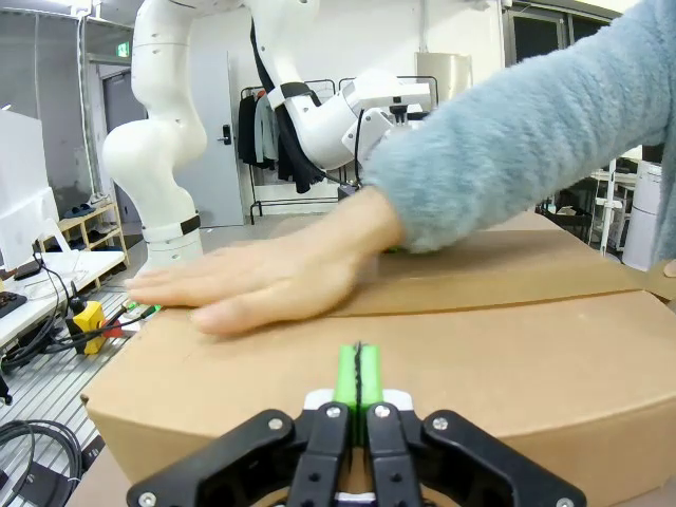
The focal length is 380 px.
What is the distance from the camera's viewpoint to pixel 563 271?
25.3 centimetres

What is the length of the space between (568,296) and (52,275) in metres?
1.112

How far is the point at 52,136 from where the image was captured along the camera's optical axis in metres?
2.414

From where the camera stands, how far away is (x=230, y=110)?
141.84 inches

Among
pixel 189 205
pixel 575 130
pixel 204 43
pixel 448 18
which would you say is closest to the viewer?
pixel 575 130

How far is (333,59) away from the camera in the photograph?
11.676 feet

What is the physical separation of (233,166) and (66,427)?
3.726m

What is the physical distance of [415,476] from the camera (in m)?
0.080

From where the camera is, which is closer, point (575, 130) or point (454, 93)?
point (575, 130)

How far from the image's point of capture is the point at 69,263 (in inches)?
35.35

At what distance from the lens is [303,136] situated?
492mm

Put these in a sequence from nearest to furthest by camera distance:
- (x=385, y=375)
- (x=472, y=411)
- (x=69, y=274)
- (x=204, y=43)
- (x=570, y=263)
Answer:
(x=472, y=411) → (x=385, y=375) → (x=570, y=263) → (x=69, y=274) → (x=204, y=43)

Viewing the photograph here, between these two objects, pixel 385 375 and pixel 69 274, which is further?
pixel 69 274

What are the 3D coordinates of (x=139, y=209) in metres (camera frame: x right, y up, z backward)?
(-0.359, 0.098, -0.610)

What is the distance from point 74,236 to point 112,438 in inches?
130.41

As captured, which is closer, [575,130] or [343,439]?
[343,439]

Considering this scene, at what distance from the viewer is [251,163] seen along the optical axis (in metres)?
3.829

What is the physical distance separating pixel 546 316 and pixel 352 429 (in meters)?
0.151

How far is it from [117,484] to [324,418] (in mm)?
218

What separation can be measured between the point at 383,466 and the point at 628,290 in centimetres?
24.0

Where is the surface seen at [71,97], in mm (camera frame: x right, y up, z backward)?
(-2407, 1494, -2533)

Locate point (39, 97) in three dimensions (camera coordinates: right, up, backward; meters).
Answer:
(-2.482, 1.377, -2.177)

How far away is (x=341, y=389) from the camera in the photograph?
0.402ft
